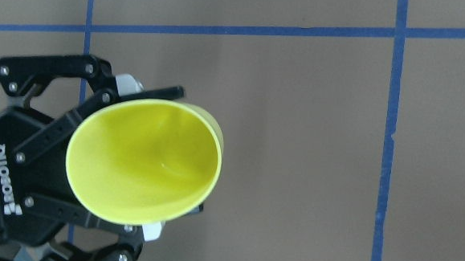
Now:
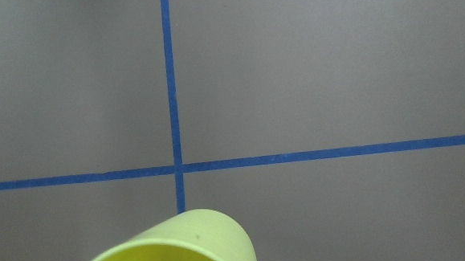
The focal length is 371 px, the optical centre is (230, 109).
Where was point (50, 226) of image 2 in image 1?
[244, 76]
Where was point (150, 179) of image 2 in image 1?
[362, 40]
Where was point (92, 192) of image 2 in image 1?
[293, 46]
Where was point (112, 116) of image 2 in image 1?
out of view
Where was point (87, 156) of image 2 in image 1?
[293, 8]
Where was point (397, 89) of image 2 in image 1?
out of view
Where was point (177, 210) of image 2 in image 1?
[388, 79]
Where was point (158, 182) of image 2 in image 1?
[371, 45]
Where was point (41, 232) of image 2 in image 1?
[233, 80]
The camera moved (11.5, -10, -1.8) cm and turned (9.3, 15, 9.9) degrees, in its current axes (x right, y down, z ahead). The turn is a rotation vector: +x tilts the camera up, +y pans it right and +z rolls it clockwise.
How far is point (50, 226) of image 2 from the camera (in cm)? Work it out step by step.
In image 1: (244, 76)
Lens distortion: small
Corrected for the turn = (244, 76) rotated by (-9.3, -15, -9.9) degrees = (145, 143)
Shift in x = 145 - 50 = 95 px
Pixels from centre = 145 - 230 = -85 px
Depth = (focal length × move right - pixels from centre × move ahead) / shift = (371 × 11.5 - (-85) × (-1.8)) / 95 = (4266.5 - 153) / 95 = 4113.5 / 95 = 43.3 cm
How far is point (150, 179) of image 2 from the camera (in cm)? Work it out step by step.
In image 1: (362, 40)
Lens distortion: small
Corrected for the turn = (362, 40) rotated by (-9.3, -15, -9.9) degrees = (251, 91)
Shift in x = 251 - 150 = 101 px
Pixels from centre = 251 - 230 = 21 px
Depth = (focal length × move right - pixels from centre × move ahead) / shift = (371 × 11.5 - 21 × (-1.8)) / 101 = (4266.5 - (-37.8)) / 101 = 4304.3 / 101 = 42.6 cm
